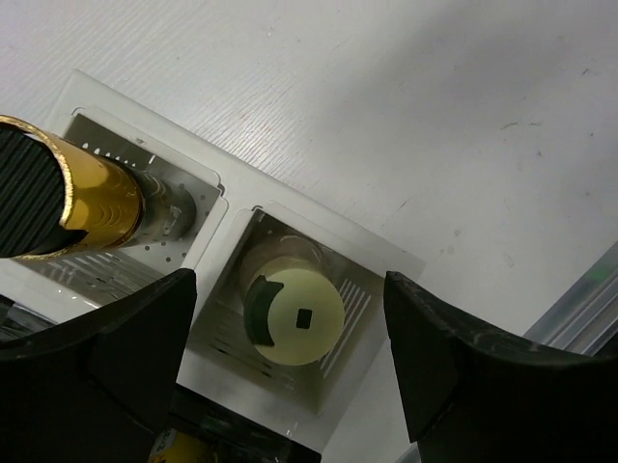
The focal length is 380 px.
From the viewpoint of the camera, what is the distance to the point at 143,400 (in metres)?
0.102

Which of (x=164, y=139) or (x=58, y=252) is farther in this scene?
(x=164, y=139)

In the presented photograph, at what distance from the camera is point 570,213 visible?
12.91 inches

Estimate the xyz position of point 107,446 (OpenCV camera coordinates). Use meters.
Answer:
(-0.044, 0.048, 0.085)

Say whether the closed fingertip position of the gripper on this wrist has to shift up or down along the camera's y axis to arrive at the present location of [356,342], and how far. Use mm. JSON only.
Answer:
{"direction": "down", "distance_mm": 36}

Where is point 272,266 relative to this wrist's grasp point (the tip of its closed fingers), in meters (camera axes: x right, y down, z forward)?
(-0.007, -0.004, 0.006)

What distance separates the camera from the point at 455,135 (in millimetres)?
318

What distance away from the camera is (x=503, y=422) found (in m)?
0.061

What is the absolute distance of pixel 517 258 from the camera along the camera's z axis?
32.5 cm

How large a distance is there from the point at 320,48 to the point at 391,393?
0.292m

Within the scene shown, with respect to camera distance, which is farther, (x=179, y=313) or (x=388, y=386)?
(x=388, y=386)

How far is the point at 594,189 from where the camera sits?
329 millimetres

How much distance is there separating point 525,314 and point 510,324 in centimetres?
1.6

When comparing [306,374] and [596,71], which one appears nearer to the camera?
[306,374]

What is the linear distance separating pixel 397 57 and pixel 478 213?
5.82 inches

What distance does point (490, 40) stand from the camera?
0.319m

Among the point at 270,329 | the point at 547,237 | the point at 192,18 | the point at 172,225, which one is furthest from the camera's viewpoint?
the point at 547,237

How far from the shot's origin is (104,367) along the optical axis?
0.270 feet

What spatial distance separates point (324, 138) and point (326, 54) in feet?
0.225

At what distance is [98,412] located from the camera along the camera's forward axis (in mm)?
80

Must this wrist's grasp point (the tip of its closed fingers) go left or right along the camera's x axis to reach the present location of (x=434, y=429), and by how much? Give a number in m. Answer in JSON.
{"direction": "right", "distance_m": 0.037}

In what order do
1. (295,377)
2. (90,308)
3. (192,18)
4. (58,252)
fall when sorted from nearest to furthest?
(58,252), (90,308), (295,377), (192,18)

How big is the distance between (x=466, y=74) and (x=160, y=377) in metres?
0.327

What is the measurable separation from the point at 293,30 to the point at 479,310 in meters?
0.281

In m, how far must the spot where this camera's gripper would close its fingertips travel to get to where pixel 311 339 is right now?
0.026

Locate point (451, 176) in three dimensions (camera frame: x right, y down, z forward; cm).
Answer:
(12.6, -5.0, 31.8)

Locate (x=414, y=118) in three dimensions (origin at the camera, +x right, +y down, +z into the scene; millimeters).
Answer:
(94, -98, 315)
